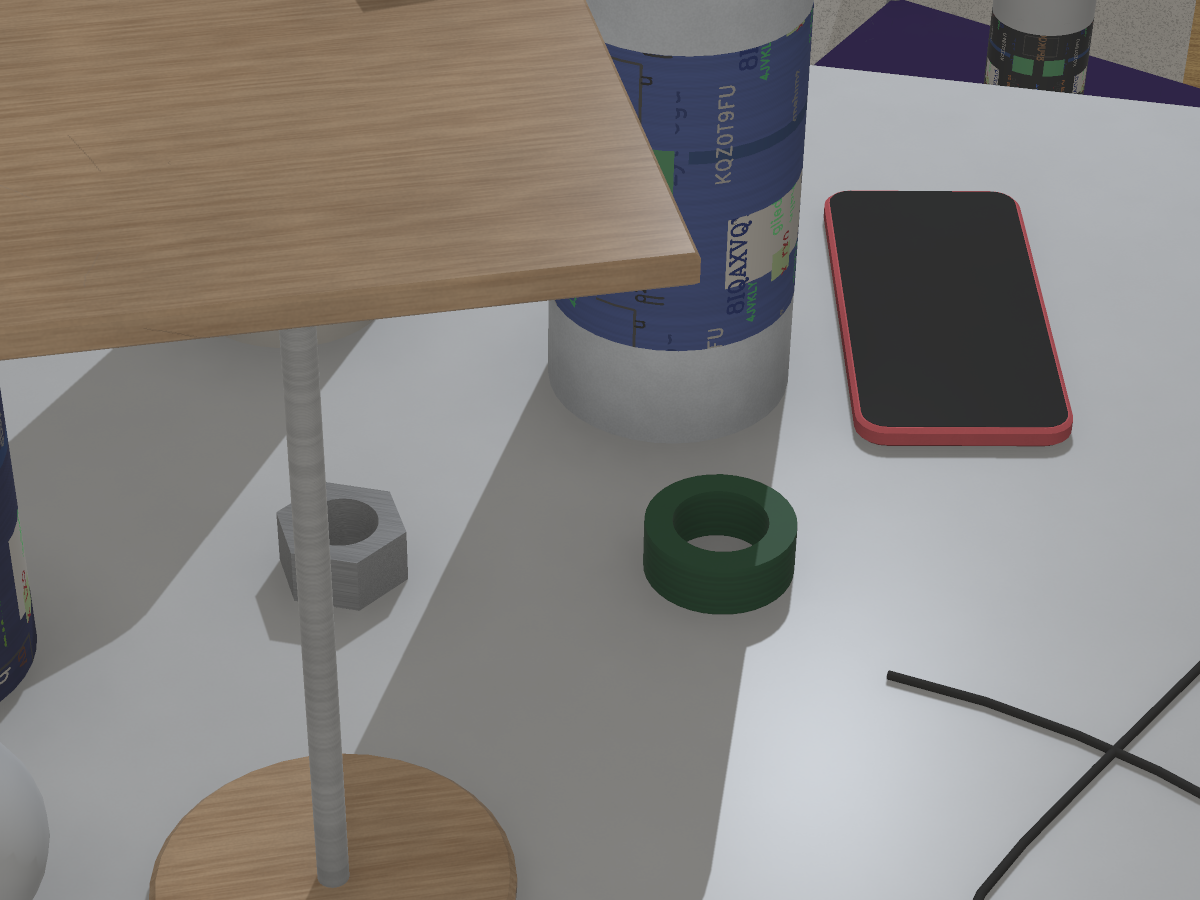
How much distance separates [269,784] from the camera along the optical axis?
2.662ft

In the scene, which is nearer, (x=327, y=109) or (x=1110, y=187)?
(x=327, y=109)

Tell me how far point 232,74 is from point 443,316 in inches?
16.03

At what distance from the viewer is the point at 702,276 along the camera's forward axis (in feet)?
3.018

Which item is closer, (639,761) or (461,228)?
(461,228)

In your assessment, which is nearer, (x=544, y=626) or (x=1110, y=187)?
(x=544, y=626)

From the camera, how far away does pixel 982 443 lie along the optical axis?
0.960m

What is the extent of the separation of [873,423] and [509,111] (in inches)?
14.85

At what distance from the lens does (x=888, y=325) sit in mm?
1008

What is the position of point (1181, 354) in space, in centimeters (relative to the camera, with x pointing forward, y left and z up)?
(101.0, -21.6, 3.5)

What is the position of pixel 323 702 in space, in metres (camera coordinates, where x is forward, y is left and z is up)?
(0.735, 0.075, -0.068)

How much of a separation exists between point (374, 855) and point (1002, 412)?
30.3 centimetres

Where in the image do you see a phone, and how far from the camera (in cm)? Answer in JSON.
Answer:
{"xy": [943, 321], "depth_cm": 101.0}

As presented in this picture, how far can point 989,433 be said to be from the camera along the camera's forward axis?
958 millimetres

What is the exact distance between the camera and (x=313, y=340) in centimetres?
66.6

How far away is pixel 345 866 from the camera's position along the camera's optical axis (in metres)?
0.776

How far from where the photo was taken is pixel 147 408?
97.4 centimetres

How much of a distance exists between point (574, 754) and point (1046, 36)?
39.25 inches
